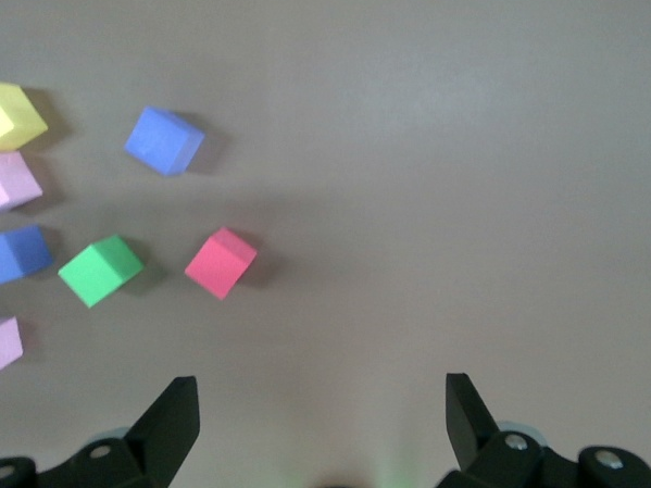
Determine if the end effector, advanced 20 inches along its pointing direction, would still be short of the pink block at pixel (223, 259). Yes or no? Answer: No
right of the claw: the pink block at pixel (223, 259)? Yes or no? Answer: No
